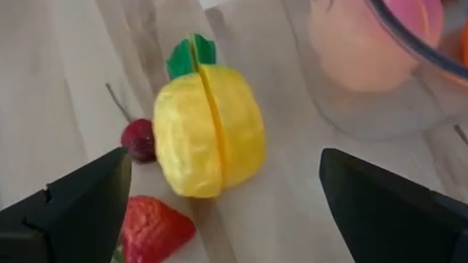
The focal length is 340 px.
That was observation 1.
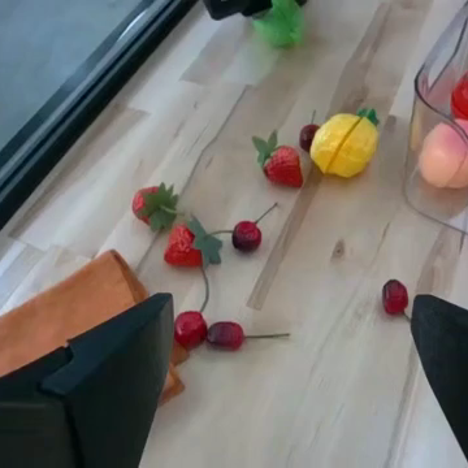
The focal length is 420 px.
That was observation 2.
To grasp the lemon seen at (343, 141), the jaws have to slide right.
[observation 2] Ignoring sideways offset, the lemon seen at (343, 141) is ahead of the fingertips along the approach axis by 24 centimetres.
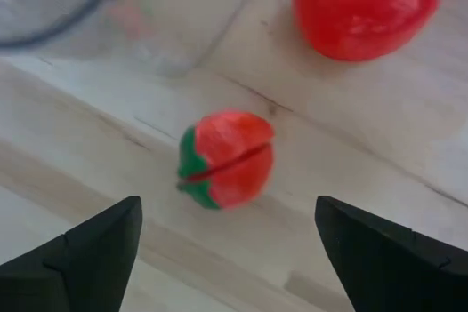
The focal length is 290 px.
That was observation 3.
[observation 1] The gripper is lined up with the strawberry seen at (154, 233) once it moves 3 centimetres left and 4 centimetres down.
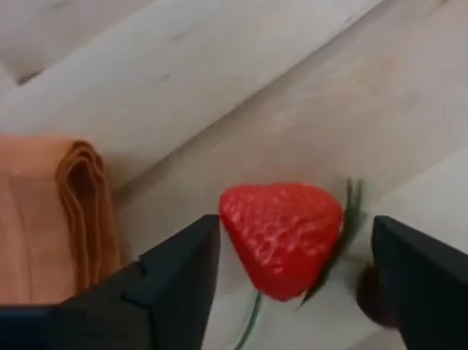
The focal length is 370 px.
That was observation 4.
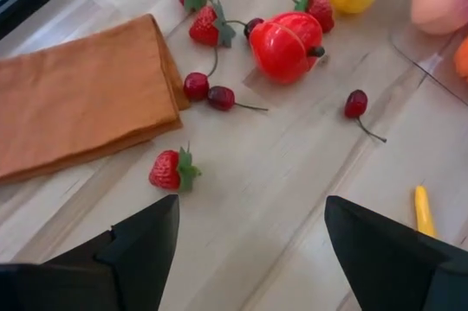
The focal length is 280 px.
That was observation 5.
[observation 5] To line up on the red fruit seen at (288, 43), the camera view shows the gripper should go up.
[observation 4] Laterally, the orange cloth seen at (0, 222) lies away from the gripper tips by 8 centimetres left.
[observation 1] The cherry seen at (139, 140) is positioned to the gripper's left.
